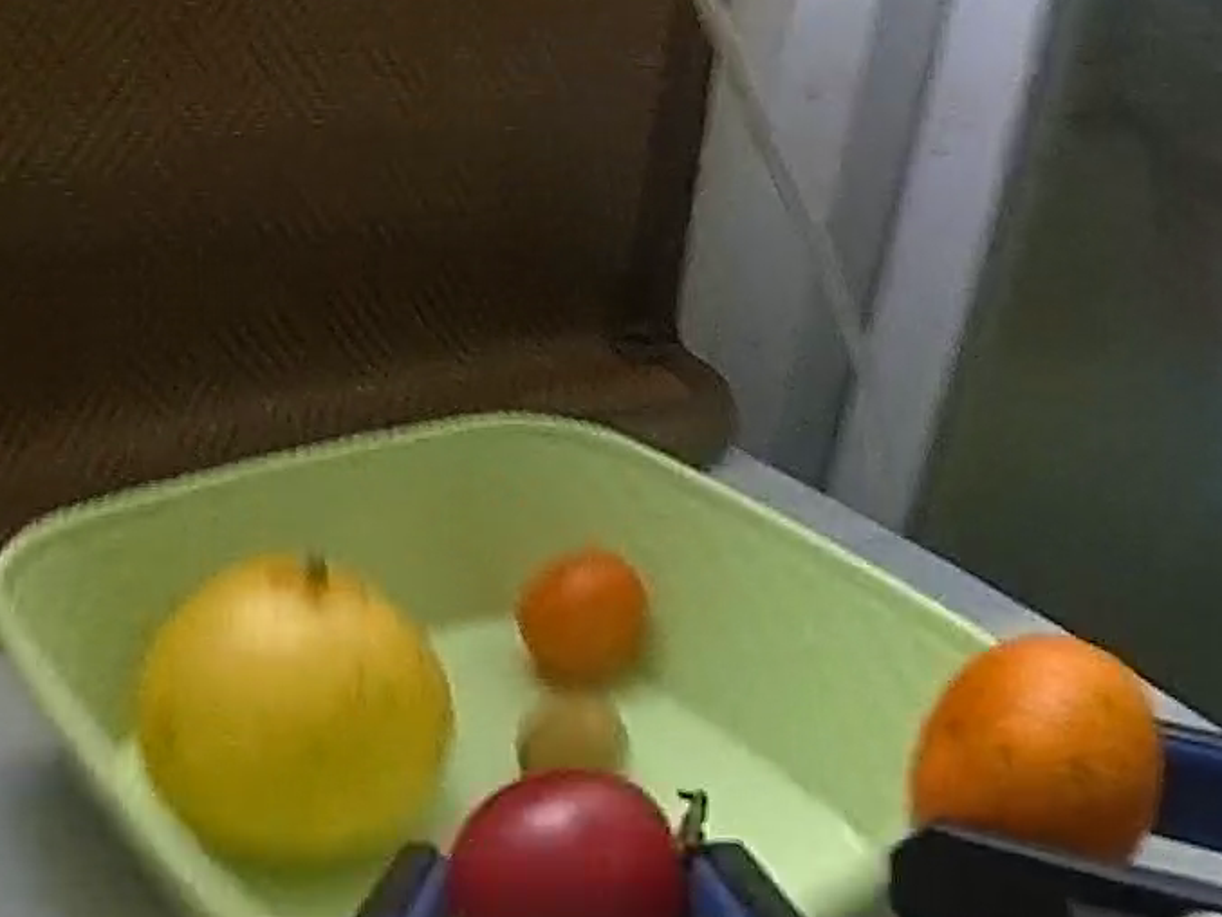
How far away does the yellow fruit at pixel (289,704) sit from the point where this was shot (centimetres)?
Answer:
~23.3 cm
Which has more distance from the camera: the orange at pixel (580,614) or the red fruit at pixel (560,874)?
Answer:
The orange
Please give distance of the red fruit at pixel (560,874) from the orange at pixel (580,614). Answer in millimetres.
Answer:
~187 mm
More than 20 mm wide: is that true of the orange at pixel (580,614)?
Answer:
Yes
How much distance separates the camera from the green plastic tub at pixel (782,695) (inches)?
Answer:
~12.2 in
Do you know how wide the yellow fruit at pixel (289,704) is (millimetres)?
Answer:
~59 mm
